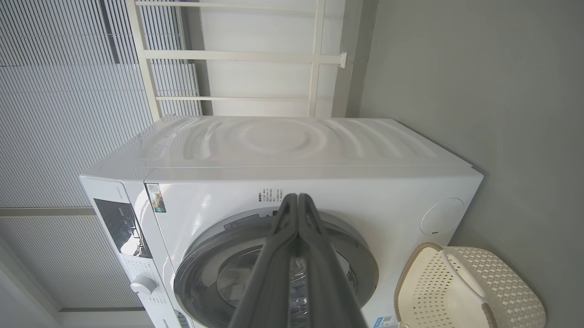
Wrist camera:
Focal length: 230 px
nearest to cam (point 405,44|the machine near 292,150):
the machine near 292,150
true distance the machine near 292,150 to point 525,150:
46.3 cm
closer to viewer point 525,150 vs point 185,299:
point 525,150
